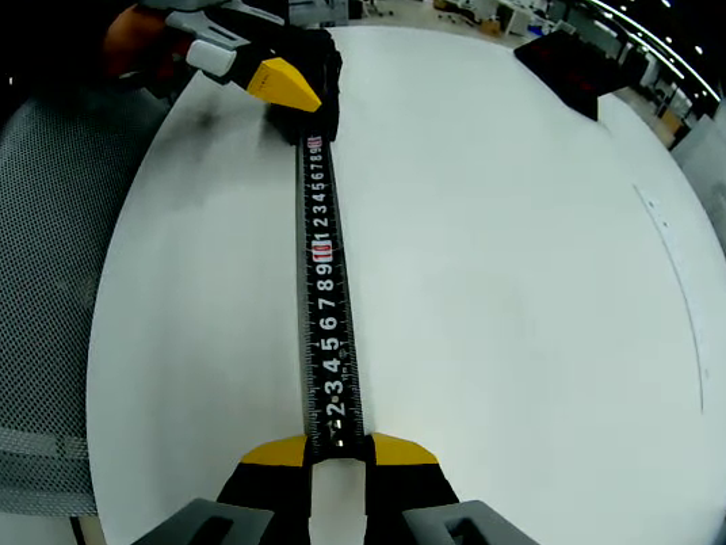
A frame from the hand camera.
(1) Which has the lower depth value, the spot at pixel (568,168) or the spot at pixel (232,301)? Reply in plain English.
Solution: Comparing the spot at pixel (568,168) with the spot at pixel (232,301), the nearer to the camera is the spot at pixel (232,301).
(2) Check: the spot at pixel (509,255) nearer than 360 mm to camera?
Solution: yes
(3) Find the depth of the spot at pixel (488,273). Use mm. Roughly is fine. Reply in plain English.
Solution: The camera is separated from the spot at pixel (488,273) by 159 mm.
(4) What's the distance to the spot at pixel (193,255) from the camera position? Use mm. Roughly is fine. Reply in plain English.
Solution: The scene depth at the spot at pixel (193,255) is 159 mm.
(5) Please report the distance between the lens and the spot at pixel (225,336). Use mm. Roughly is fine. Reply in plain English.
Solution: Measured from the camera, the spot at pixel (225,336) is 137 mm away.
